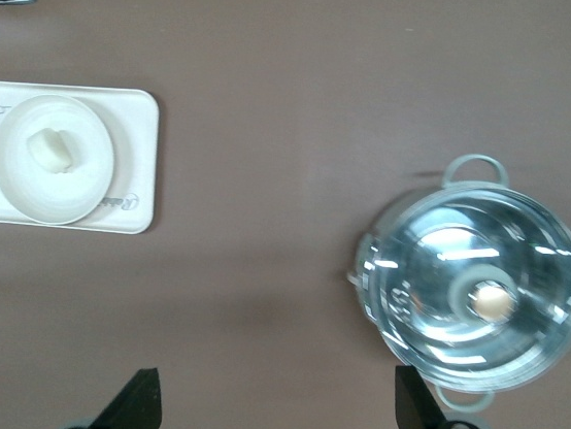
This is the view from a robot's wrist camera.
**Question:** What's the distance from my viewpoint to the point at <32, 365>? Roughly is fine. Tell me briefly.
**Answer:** Roughly 669 millimetres from the viewpoint.

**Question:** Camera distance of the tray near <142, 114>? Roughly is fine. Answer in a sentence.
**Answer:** That's 625 millimetres.

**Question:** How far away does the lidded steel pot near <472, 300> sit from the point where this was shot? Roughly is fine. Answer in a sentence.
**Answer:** The depth is 399 millimetres.

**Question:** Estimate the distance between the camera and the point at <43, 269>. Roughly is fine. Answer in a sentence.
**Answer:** It's roughly 660 millimetres from the lens.

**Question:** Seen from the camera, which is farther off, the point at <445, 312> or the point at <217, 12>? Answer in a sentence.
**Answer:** My answer is the point at <217, 12>.

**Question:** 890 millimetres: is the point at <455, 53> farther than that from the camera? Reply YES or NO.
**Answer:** NO

